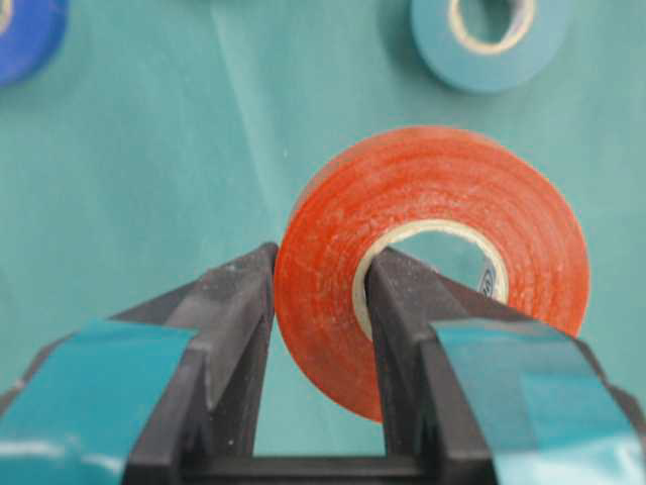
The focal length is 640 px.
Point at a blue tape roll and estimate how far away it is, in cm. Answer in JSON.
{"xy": [474, 66], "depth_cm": 29.6}
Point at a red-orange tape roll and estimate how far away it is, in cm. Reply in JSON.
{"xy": [510, 211], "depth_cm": 13.0}
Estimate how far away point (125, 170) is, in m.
0.32
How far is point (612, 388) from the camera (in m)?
0.09
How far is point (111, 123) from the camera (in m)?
0.31
